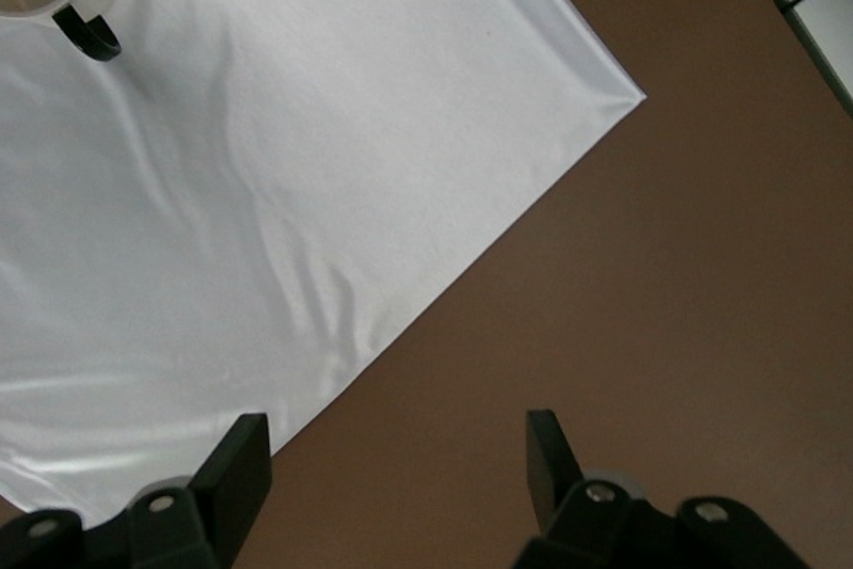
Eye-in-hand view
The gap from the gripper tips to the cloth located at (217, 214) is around 0.399 metres.
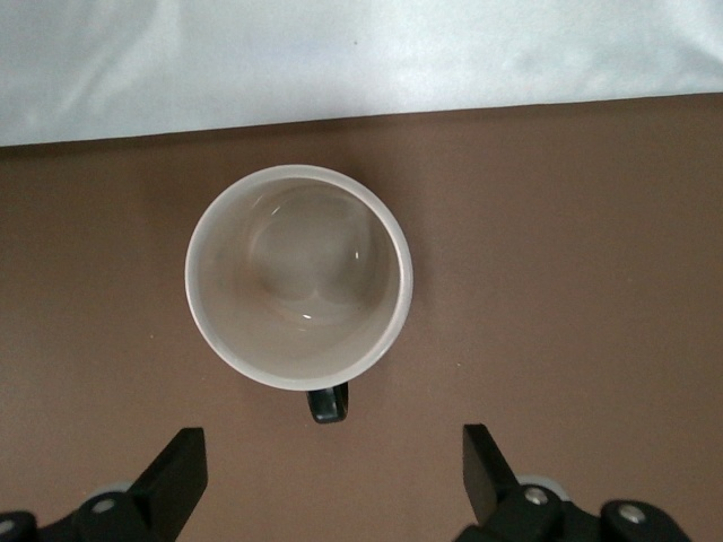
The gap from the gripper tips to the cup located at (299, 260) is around 0.127 metres.
